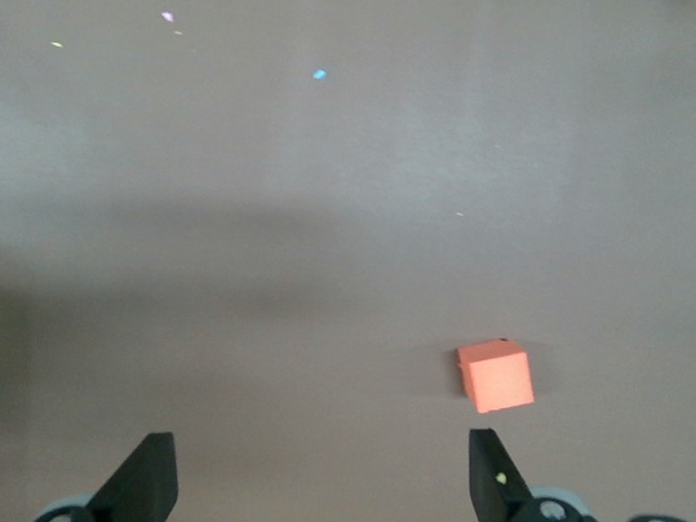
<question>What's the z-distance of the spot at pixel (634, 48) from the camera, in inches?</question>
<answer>approx. 21.4 inches</answer>
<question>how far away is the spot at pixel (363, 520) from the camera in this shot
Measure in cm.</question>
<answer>approx. 62.9 centimetres</answer>
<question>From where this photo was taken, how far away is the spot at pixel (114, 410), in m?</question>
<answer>approx. 0.609 metres</answer>
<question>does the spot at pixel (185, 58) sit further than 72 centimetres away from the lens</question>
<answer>no</answer>
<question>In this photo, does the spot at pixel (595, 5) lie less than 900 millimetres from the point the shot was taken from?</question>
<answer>yes</answer>
